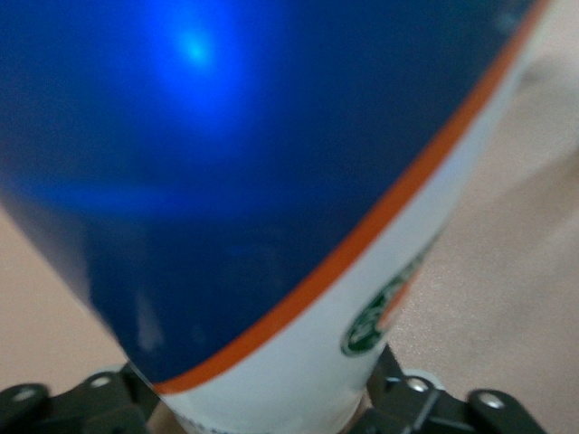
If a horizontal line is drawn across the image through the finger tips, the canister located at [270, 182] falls above it.
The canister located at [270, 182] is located 0.109 m from the end effector's fingertips.
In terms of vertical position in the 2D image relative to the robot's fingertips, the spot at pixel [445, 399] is further down.
